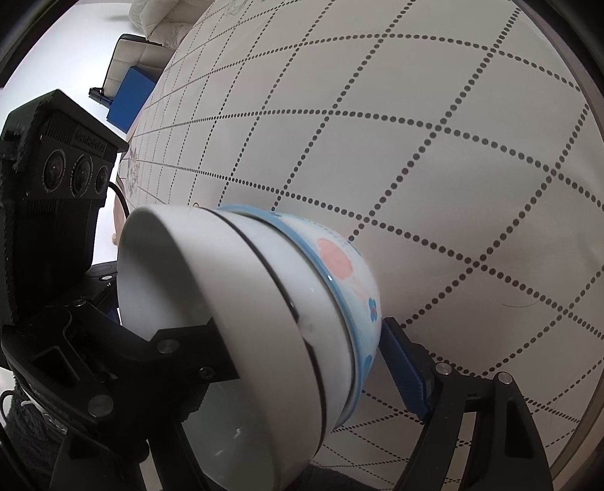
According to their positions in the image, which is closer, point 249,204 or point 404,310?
point 404,310

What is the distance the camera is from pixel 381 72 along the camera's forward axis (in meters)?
0.089

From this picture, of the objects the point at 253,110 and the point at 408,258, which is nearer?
the point at 408,258

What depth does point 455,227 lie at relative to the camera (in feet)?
0.280

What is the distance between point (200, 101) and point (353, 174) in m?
0.187

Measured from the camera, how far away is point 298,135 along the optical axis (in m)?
0.128

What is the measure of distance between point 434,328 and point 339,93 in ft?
0.421

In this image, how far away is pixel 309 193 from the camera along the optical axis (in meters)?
0.131

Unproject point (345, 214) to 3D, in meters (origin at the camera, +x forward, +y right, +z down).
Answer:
(0.119, 0.022, -0.016)

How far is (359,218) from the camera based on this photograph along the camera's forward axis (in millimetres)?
115

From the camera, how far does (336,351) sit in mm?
64

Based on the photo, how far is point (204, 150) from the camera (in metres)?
0.194

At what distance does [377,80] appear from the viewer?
92mm

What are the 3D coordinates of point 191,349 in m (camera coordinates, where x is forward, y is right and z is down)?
(0.055, -0.030, 0.028)

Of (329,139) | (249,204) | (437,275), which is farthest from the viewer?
(249,204)

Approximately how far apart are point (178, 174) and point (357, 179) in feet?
0.711

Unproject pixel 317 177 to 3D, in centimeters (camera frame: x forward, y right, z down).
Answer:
(12.6, 0.8, -3.7)

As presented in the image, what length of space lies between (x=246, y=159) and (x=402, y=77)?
117 millimetres

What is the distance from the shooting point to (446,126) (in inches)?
3.09

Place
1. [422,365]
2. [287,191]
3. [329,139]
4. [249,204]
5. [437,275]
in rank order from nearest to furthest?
[422,365] → [437,275] → [329,139] → [287,191] → [249,204]

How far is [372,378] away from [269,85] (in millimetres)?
201

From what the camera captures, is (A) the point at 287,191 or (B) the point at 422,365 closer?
(B) the point at 422,365

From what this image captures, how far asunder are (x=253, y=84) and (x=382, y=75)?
0.320 ft
